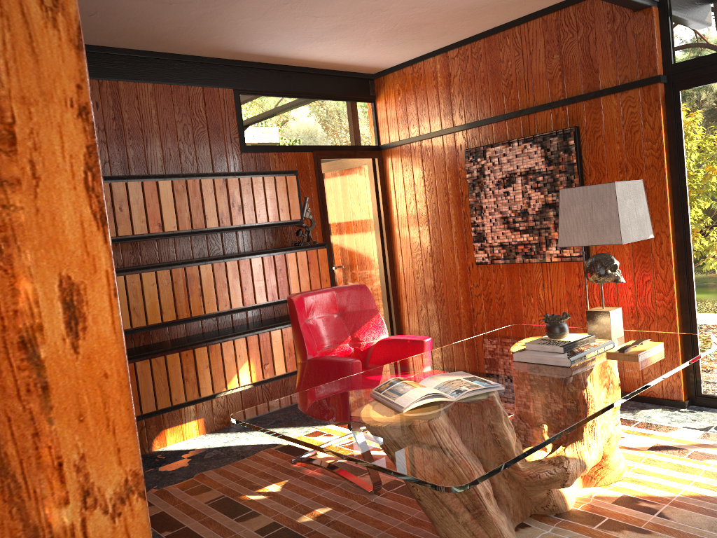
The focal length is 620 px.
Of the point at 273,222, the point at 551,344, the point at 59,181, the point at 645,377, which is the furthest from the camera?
the point at 273,222

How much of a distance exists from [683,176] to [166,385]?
130 inches

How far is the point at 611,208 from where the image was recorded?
9.00 ft

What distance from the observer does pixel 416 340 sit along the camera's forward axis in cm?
337

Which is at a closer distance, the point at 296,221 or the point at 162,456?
the point at 162,456

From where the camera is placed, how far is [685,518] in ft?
8.10

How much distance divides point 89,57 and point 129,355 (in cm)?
184

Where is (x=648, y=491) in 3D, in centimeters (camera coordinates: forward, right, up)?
(273, 128, -98)

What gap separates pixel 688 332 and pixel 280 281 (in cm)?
261

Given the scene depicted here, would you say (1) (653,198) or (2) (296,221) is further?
(2) (296,221)

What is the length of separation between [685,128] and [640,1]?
30.1 inches

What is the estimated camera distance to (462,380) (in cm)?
241

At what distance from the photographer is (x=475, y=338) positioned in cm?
331

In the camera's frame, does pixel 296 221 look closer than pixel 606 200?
No

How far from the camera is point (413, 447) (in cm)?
182

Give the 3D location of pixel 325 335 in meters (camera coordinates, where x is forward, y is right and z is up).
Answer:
(3.61, -0.19, -0.39)

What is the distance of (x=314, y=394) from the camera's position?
2.55 meters

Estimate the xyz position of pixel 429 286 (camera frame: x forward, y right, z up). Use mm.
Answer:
(5175, 592, -149)

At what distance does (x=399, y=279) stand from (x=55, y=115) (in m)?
5.01

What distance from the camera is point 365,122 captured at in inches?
209

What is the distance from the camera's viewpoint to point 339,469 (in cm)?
323

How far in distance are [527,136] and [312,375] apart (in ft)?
7.40

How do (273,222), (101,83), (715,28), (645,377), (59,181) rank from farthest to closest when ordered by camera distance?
(273,222) → (101,83) → (715,28) → (645,377) → (59,181)
